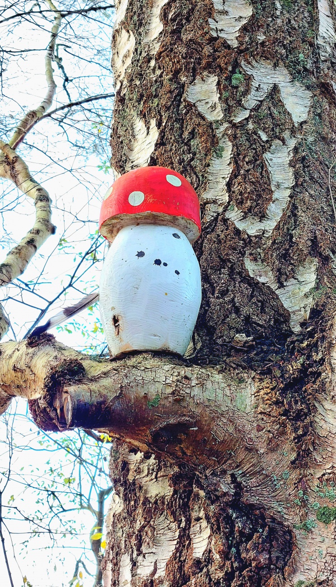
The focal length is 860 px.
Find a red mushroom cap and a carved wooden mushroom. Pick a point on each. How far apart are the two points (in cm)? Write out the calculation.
Red mushroom cap: pixel (150, 202), depth ~ 116.3 cm
Carved wooden mushroom: pixel (150, 262), depth ~ 113.4 cm
Difference in the image plane ~ 8.2 cm
Depth difference = 116.3 - 113.4 = 2.9 cm
Straight-line distance = sqrt(difference in the image plane**2 + depth difference**2) = sqrt(8.2**2 + 2.9**2) = 8.7 cm
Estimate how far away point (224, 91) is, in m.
1.335
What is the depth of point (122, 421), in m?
1.030
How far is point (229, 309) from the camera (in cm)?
120.4
